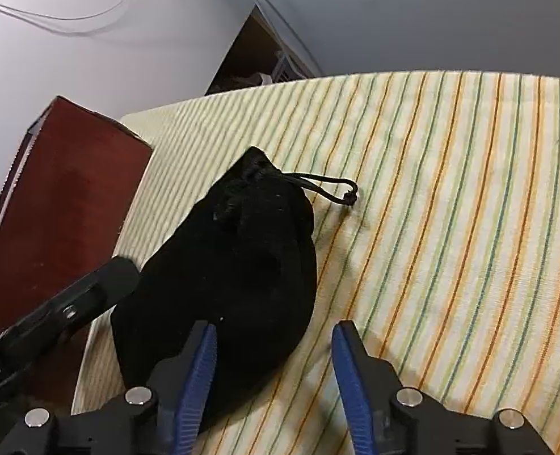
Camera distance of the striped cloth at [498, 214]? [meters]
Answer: 0.112 meters
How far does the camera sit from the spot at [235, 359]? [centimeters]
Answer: 14.3 centimeters
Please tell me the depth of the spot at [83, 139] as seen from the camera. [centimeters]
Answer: 26.1 centimeters
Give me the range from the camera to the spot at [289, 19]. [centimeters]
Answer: 60.6 centimeters
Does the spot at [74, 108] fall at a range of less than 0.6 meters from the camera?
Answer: yes
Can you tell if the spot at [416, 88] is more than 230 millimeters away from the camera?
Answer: no
